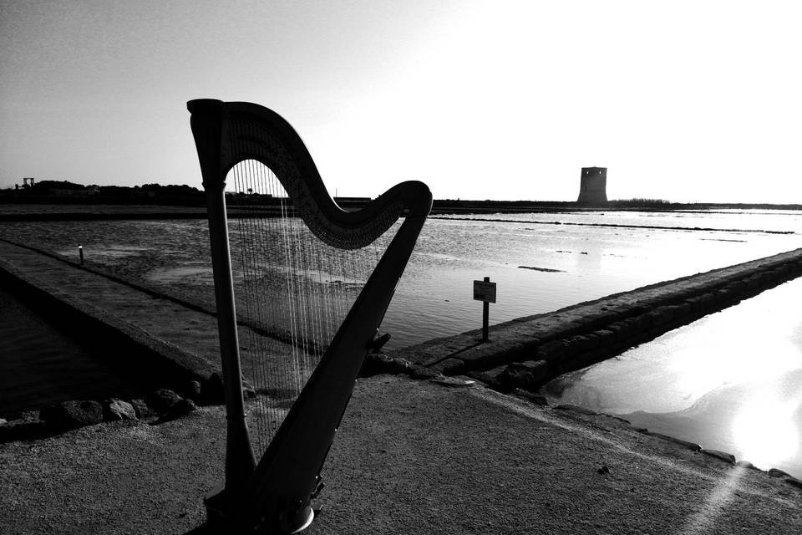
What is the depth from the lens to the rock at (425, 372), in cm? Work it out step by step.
Edge pixels: (411, 369), (441, 375)
Actual size parallel to the image plane ~ 31.2 cm
Size in pixels = sqrt((441 - 411)**2 + (375 - 369)**2) = 31 px
Focal length ~ 500 px
Depth = focal length * actual size / size in pixels = 500 * 31.2 / 31 = 503.2 cm
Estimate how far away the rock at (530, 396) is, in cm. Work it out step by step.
Edge pixels: (512, 391), (549, 404)
Actual size parallel to the image plane ~ 37.6 cm
Size in pixels = sqrt((549 - 512)**2 + (404 - 391)**2) = 39 px
Depth = focal length * actual size / size in pixels = 500 * 37.6 / 39 = 482.1 cm
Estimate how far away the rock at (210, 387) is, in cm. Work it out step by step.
Edge pixels: (214, 372), (214, 405)
Actual size parallel to the image plane ~ 29.7 cm
Size in pixels = 405 - 372 = 33 px
Depth = focal length * actual size / size in pixels = 500 * 29.7 / 33 = 450.0 cm
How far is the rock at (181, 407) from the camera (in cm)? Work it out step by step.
Edge pixels: (168, 415), (195, 404)
Actual size parallel to the image plane ~ 24.5 cm
Size in pixels = sqrt((195 - 168)**2 + (415 - 404)**2) = 29 px
Depth = focal length * actual size / size in pixels = 500 * 24.5 / 29 = 422.4 cm
